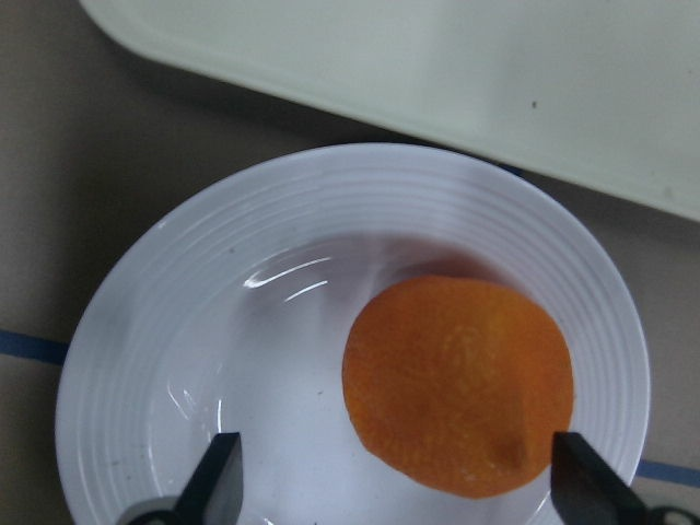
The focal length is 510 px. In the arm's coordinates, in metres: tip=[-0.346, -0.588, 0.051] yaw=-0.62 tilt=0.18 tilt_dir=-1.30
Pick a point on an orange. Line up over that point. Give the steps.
Orange: at (459, 383)
Where the gripper would land: (391, 443)
Error right in the image ≈ 0.021 m
Error up in the image ≈ 0.021 m
Image right, in the arm's axes = (cos(yaw), sin(yaw)) = (cos(-0.62), sin(-0.62)) = (0.814, -0.581)
Image up, in the arm's axes = (-sin(yaw), cos(yaw)) = (0.581, 0.814)
Move = error right × image right + error up × image up = 0.021 × (0.814, -0.581) + 0.021 × (0.581, 0.814) = (0.029, 0.005) m
New position = tip + move = (-0.346, -0.588) + (0.029, 0.005) = (-0.317, -0.583) m
Length of the move = √(0.029² + 0.005²) = 0.029 m
Lined up before the move (within 0.02 m)? 0.029 ≥ 0.02, so no
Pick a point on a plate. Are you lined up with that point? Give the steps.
Plate: at (165, 329)
Where the gripper would land: (391, 443)
Error right in the image ≈ -0.072 m
Error up in the image ≈ 0.033 m
Image right, in the arm's axes = (cos(yaw), sin(yaw)) = (cos(-0.62), sin(-0.62)) = (0.814, -0.581)
Image up, in the arm's axes = (-sin(yaw), cos(yaw)) = (0.581, 0.814)
Move = error right × image right + error up × image up = -0.072 × (0.814, -0.581) + 0.033 × (0.581, 0.814) = (-0.039, 0.069) m
New position = tip + move = (-0.346, -0.588) + (-0.039, 0.069) = (-0.385, -0.519) m
Length of the move = √((-0.039)² + 0.069²) = 0.079 m
Lined up (within 0.02 m)? 0.079 ≥ 0.02, so no
